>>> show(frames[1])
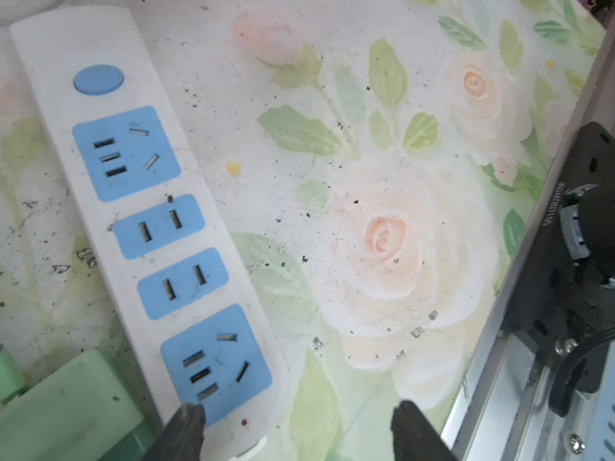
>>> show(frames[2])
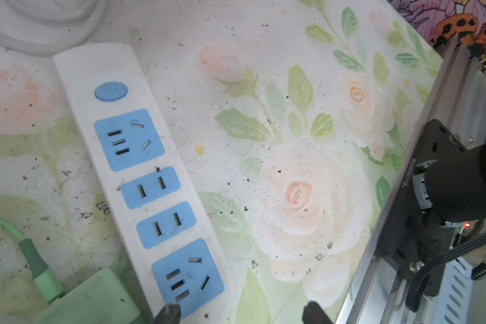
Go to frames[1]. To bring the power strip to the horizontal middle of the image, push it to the right.
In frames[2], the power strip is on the left.
